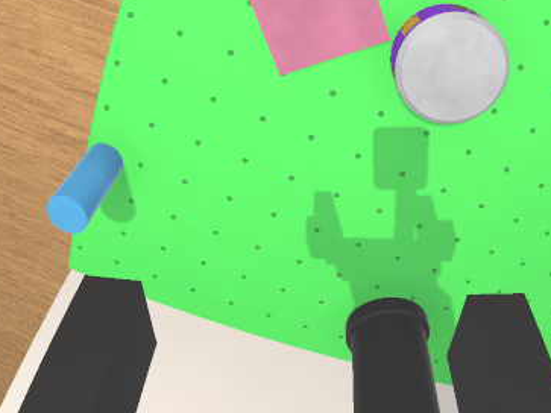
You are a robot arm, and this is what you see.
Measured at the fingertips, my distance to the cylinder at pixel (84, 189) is 12.3 in.
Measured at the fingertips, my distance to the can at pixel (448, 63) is 10.9 in.
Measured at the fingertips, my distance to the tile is 11.5 in.
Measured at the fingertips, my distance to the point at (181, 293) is 17.3 in.
